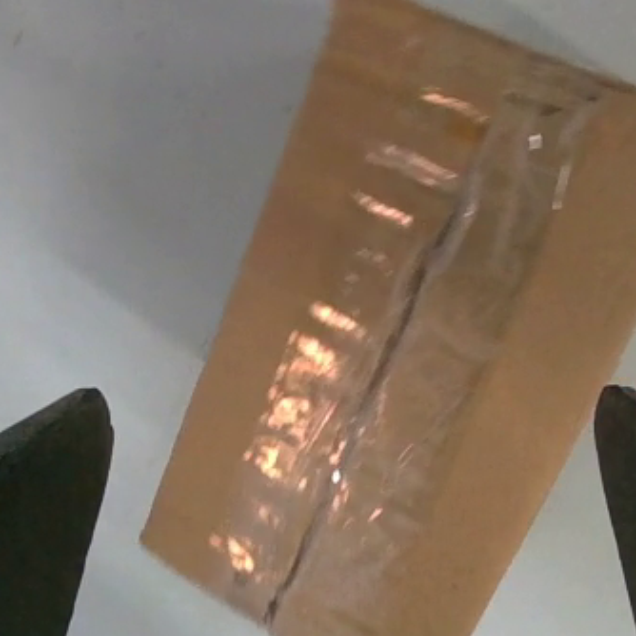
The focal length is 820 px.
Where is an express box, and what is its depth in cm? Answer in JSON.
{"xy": [438, 339], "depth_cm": 20.4}
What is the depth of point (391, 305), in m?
0.21
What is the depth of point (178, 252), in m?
0.36
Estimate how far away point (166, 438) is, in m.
0.38
